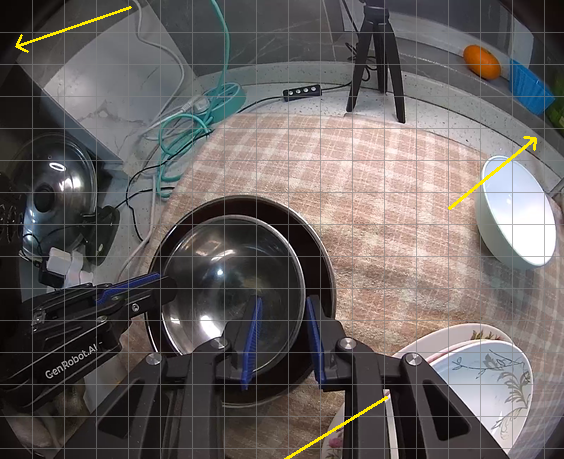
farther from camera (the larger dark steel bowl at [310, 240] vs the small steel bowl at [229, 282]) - the small steel bowl
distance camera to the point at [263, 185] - 0.236 m
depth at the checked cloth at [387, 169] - 0.204 m
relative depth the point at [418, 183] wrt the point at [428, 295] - 0.035 m
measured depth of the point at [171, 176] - 0.338 m
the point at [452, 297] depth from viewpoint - 0.146 m
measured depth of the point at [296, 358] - 0.117 m
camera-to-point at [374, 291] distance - 0.171 m
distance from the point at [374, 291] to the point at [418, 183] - 0.124 m
